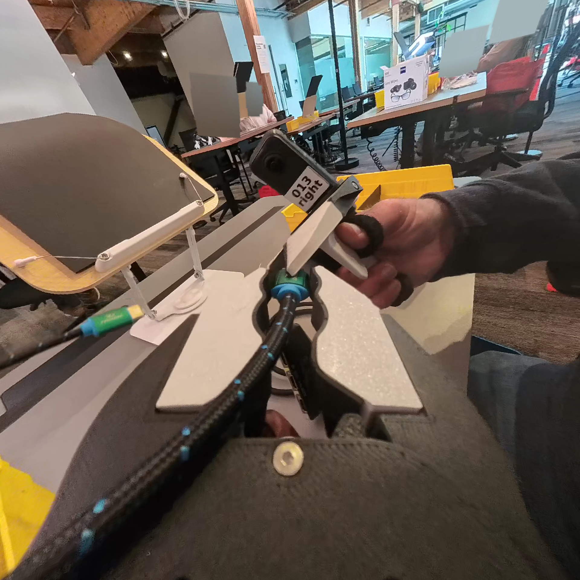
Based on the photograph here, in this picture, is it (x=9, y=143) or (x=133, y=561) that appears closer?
(x=133, y=561)

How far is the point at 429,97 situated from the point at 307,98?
2276 millimetres

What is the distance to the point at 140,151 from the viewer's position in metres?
0.481

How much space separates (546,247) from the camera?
0.736 ft

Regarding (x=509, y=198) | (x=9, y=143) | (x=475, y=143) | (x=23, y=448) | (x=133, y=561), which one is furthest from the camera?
(x=475, y=143)

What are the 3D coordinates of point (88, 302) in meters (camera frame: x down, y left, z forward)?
(0.089, 1.405, 1.693)

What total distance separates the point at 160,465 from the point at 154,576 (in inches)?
0.60

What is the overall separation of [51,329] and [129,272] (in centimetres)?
251.4

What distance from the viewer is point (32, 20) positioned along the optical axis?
10.186ft

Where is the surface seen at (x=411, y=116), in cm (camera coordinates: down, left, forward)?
(-109.2, -76.5, 153.5)

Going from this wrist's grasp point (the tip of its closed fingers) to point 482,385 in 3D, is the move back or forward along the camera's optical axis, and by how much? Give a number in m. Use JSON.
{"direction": "forward", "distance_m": 0.145}

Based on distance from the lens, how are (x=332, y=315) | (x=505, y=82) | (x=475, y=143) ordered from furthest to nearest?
(x=475, y=143) > (x=505, y=82) > (x=332, y=315)

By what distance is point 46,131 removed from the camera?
43.0cm

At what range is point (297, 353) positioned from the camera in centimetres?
24.9

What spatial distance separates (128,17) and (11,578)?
22.313 ft

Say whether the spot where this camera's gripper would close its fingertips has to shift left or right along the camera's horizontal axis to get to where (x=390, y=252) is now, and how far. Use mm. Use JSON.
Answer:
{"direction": "right", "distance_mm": 93}

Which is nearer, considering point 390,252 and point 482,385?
point 390,252

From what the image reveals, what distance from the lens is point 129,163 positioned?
45.5 cm

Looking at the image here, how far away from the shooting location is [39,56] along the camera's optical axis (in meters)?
3.196

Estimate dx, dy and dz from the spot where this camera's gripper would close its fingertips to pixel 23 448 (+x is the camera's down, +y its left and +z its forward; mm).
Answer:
(233, 375, 199)

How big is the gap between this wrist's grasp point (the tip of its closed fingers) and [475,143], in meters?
3.928

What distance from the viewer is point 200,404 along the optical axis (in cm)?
6.3

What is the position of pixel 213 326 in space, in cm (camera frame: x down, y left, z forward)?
(1.3, 2.7, 8.7)

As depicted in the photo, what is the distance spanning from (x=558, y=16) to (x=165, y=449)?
3434 millimetres

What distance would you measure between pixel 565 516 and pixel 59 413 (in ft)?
1.927

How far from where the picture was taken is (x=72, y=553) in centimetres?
3.8

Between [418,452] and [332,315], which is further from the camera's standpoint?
[332,315]
